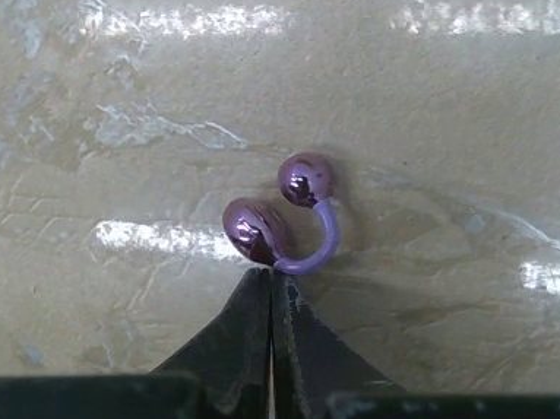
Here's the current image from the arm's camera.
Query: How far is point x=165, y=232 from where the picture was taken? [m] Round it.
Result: 0.16
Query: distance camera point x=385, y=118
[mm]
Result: 137
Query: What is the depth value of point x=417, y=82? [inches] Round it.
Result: 5
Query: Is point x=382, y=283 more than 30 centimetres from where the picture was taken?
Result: no
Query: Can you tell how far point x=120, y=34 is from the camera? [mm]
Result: 154
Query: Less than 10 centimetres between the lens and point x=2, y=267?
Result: no
